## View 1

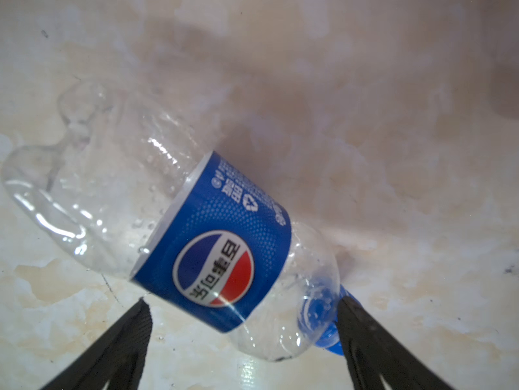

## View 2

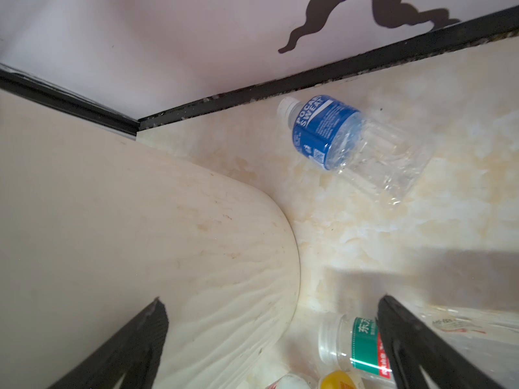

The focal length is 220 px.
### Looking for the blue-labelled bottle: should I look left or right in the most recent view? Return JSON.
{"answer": "right"}

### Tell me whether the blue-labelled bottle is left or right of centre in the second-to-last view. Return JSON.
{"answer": "left"}

